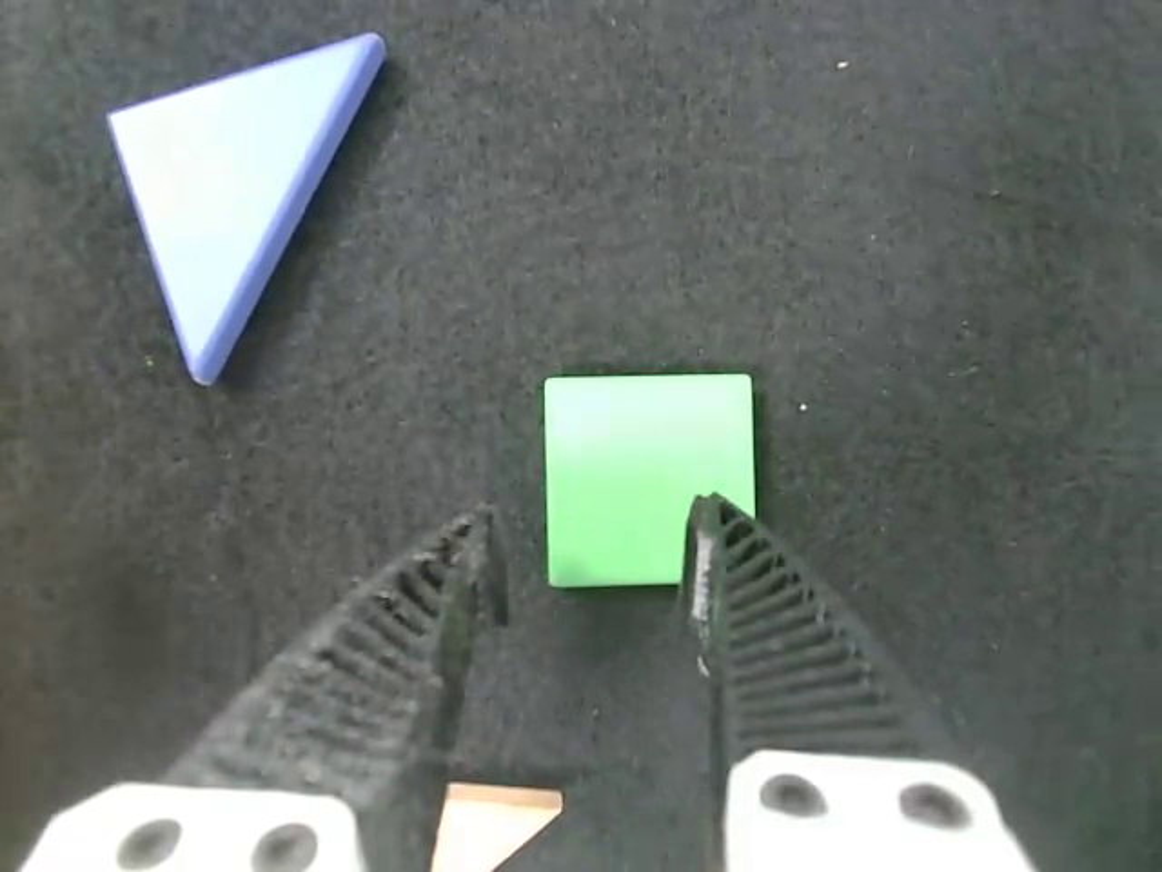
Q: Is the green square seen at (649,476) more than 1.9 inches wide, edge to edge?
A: no
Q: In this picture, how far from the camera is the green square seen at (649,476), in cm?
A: Estimated at 14.0 centimetres.
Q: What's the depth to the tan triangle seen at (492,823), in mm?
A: The tan triangle seen at (492,823) sits about 140 millimetres away.
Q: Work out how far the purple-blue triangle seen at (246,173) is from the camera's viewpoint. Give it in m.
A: 0.141 metres or so.
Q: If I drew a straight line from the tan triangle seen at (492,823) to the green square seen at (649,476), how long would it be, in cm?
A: Looks like 6.4 centimetres.
